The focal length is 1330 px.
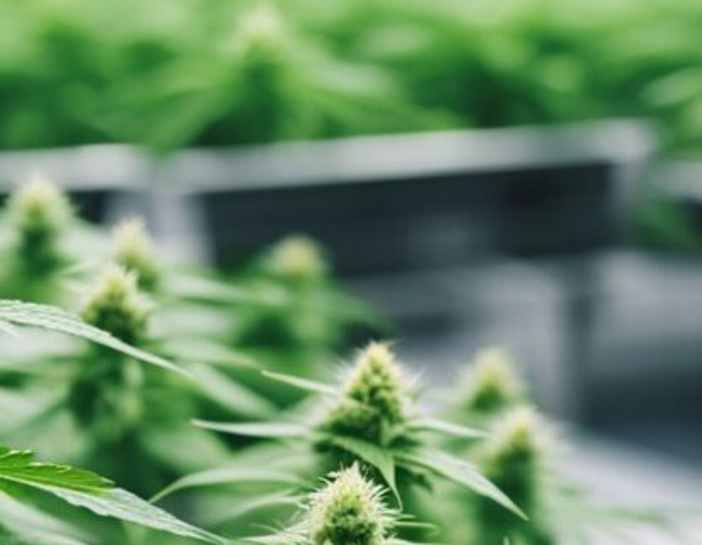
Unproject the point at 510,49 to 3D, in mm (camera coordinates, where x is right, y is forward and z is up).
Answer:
(280, 2404, 393)

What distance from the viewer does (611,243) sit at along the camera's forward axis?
2.38 metres

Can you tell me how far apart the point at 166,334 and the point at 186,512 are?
36cm

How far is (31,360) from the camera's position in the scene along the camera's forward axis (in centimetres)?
98

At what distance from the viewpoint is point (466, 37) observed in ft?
7.86

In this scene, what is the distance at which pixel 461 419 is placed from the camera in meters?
1.04

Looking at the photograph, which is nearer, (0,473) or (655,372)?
(0,473)

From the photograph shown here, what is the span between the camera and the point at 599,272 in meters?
2.39

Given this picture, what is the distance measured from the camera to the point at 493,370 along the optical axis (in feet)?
3.45

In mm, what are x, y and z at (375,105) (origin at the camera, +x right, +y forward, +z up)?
(37, 2092, 259)

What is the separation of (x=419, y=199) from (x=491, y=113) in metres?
0.38

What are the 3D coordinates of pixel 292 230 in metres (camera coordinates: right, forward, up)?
(-0.09, 1.97, 0.06)

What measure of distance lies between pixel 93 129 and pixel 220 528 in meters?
1.13

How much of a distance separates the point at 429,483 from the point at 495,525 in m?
0.22

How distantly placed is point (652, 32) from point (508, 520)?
188 cm

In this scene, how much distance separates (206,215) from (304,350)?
58 centimetres

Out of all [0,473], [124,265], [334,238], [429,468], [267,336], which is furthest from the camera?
[334,238]

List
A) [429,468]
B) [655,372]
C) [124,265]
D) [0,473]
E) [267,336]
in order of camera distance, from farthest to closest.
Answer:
[655,372] > [267,336] > [124,265] > [429,468] > [0,473]

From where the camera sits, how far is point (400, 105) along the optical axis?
2.14 m

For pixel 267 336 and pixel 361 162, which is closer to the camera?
pixel 267 336

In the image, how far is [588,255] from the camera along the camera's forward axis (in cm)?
237

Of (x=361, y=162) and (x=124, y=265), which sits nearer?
(x=124, y=265)

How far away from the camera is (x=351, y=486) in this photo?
0.61m
